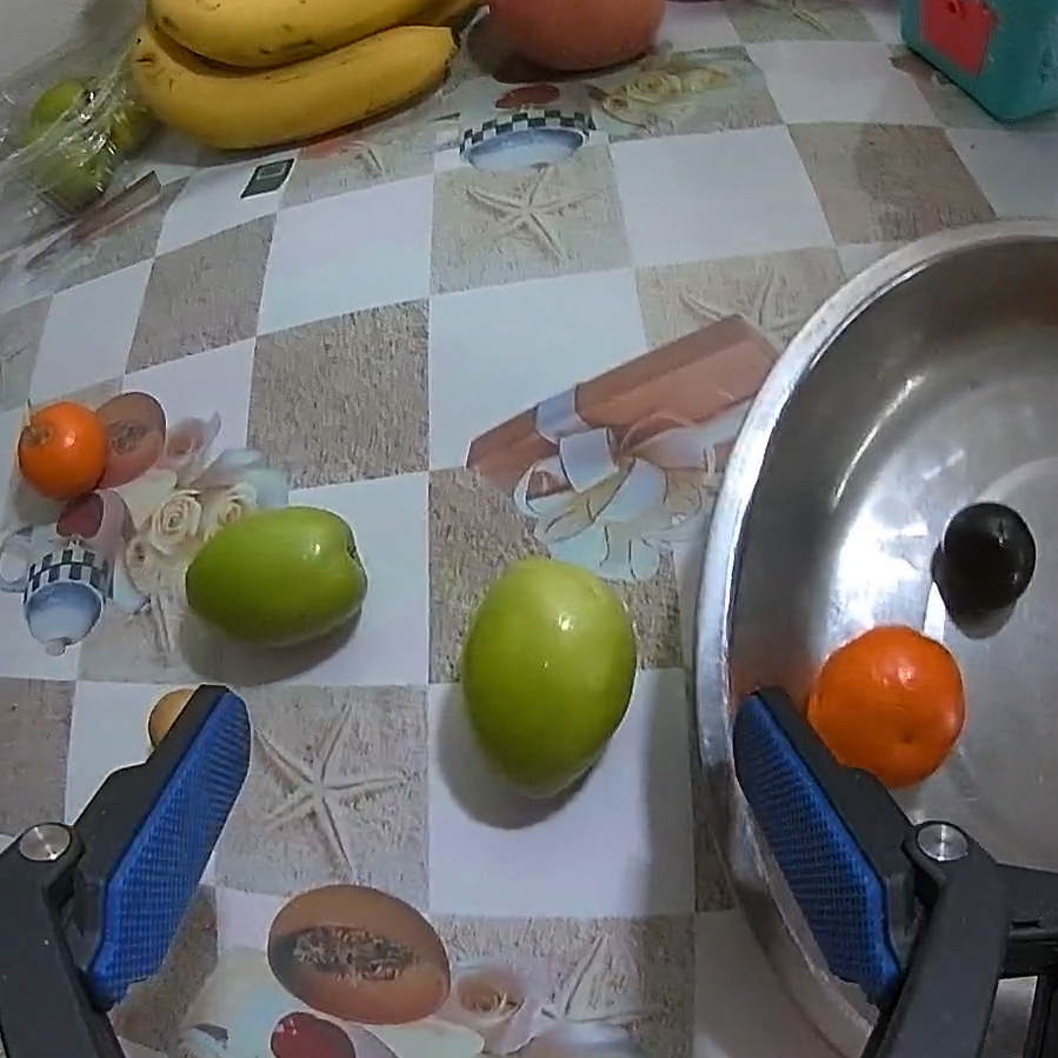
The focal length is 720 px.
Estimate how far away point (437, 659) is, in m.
0.19
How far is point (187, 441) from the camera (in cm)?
24.4
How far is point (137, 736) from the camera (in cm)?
20.7
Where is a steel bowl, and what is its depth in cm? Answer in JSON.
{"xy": [738, 590], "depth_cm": 14.7}
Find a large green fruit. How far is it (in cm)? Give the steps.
Location: (550, 678)
Edge pixels: (493, 767), (597, 577)
Apparent span = √((597 - 493)² + (767 - 577)²) = 217 px
Physical span ≈ 4.9 cm
Distance from the camera = focal length · physical span / apparent span = 720 · 4.9 / 217 = 16.3 cm
